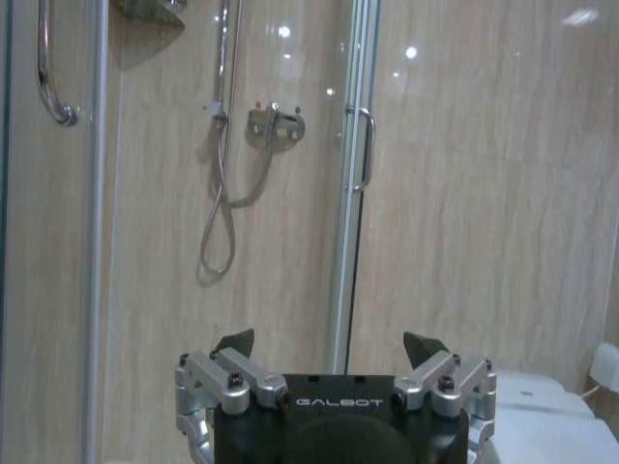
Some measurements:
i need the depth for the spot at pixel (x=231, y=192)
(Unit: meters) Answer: 1.21 meters
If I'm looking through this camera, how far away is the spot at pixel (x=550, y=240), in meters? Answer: 1.29 meters
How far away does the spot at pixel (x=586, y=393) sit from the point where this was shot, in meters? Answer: 1.28 meters
